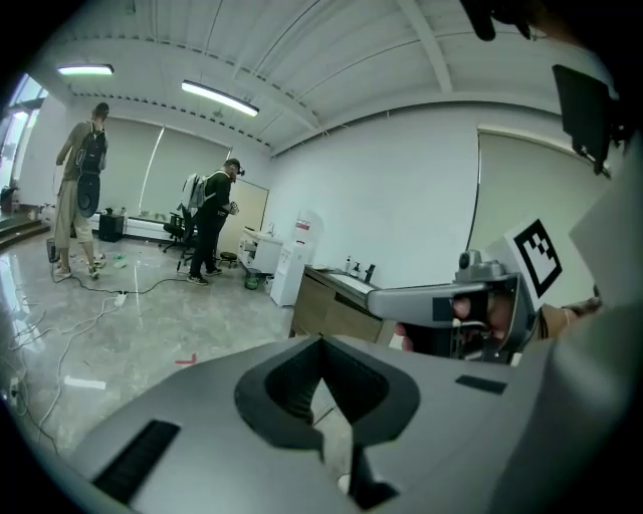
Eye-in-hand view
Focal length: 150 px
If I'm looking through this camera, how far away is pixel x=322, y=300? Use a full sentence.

From the lens, pixel x=322, y=300 is about 117.0 centimeters away.

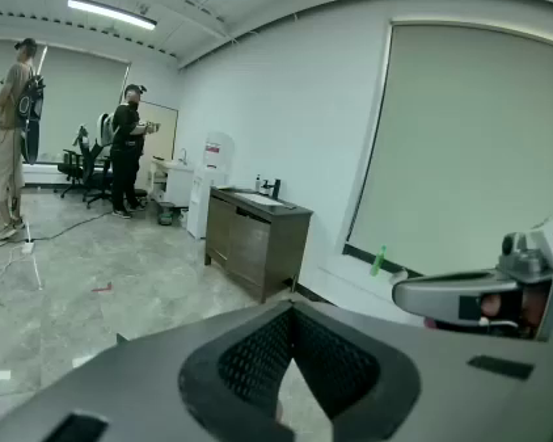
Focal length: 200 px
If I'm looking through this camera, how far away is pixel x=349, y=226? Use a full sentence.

From the lens, pixel x=349, y=226 is about 157.1 centimeters away.

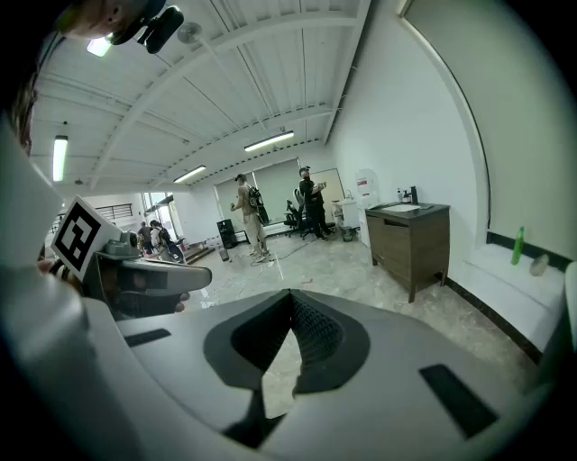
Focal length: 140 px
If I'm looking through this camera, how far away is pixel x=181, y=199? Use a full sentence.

From the lens, pixel x=181, y=199 is about 493.7 centimeters away.

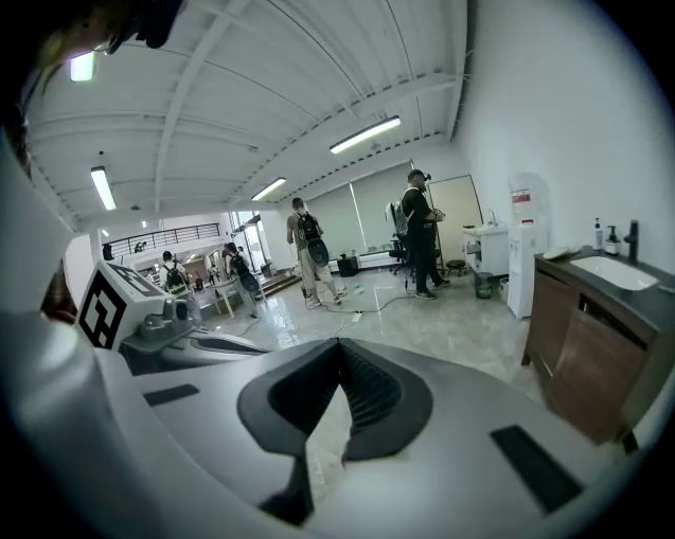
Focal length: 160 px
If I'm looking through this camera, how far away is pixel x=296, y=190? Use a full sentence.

From the lens, pixel x=296, y=190 is about 489.9 centimeters away.

